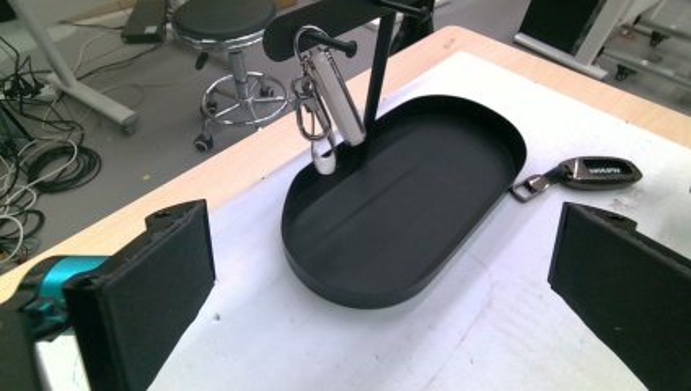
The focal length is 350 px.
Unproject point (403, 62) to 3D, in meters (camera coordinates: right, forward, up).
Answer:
(0.095, 0.564, 0.211)

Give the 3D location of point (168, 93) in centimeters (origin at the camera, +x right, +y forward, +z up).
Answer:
(-74.0, 148.1, 42.6)

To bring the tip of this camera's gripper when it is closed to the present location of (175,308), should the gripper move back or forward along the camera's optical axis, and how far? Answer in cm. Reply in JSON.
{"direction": "back", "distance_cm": 3.9}

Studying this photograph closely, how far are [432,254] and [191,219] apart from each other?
26.7 centimetres

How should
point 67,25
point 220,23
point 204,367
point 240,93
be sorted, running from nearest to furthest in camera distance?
point 204,367, point 220,23, point 240,93, point 67,25

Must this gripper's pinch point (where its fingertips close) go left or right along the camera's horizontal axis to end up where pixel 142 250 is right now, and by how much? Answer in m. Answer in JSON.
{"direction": "left", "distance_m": 0.048}

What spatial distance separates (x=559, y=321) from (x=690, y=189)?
0.255 m

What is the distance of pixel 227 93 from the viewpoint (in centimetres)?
131.2

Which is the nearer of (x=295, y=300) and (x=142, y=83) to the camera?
(x=295, y=300)

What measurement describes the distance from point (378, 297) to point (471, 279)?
0.094 metres

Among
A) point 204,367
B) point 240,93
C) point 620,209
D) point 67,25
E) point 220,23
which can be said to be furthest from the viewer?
point 67,25

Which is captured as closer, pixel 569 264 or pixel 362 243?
pixel 569 264

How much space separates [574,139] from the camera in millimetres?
436

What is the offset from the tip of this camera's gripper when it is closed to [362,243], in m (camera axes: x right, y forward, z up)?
(0.006, 0.210, -0.038)

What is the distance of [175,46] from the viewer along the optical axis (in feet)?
5.680

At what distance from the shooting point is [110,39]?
1.754m

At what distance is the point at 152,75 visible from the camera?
1565 mm

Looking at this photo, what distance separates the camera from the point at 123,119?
1258 millimetres

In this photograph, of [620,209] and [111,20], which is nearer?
[620,209]

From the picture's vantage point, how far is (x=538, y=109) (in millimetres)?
472

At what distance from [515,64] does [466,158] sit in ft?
0.919

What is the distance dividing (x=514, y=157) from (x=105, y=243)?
428 mm

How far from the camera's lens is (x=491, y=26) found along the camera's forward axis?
2.001m

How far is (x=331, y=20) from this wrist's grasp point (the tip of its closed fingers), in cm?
15.3

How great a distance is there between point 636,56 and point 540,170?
1.959m

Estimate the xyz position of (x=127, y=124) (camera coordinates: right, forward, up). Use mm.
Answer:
(-786, 1276, 254)

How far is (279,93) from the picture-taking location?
52.47 inches
